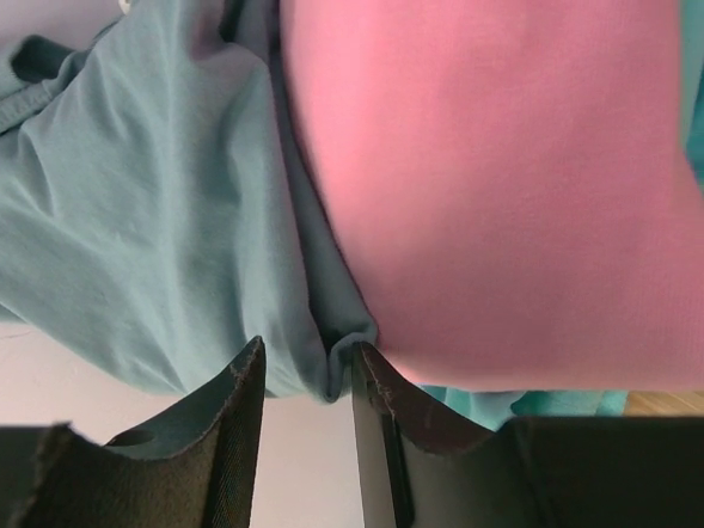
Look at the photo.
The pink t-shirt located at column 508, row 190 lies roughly 0.077 m from the fingertips.
